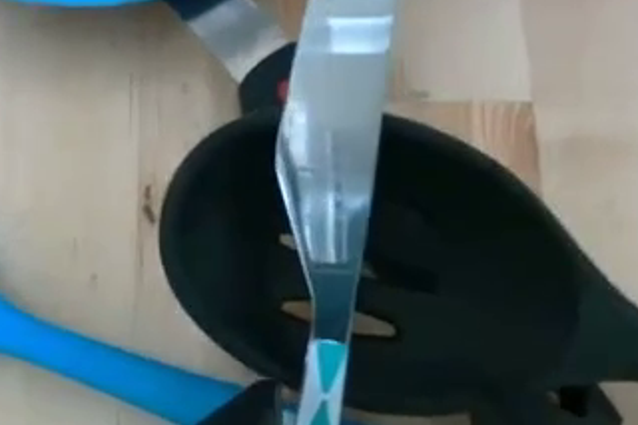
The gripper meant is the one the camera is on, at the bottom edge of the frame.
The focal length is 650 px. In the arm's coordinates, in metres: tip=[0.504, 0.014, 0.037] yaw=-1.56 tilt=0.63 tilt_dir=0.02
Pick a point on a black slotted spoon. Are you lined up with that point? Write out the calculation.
Black slotted spoon: pixel (379, 300)
Where the gripper would land if it went straight down: (376, 421)
Offset right in the picture ≈ 0.001 m
Offset up in the picture ≈ 0.025 m
Picture right, in the arm's axes = (cos(yaw), sin(yaw)) = (cos(-1.56), sin(-1.56)) = (0.011, -1.000)
Picture up, in the arm's axes = (-sin(yaw), cos(yaw)) = (1.000, 0.011)
Move = offset right · picture right + offset up · picture up = 0.001 · (0.011, -1.000) + 0.025 · (1.000, 0.011) = (0.025, -0.001) m
Target = tip + move = (0.504, 0.014) + (0.025, -0.001) = (0.529, 0.013) m
Length of the move = √(0.025² + (-0.001)²) = 0.025 m
Lined up (within 0.02 m)? 0.025 ≥ 0.02, so no
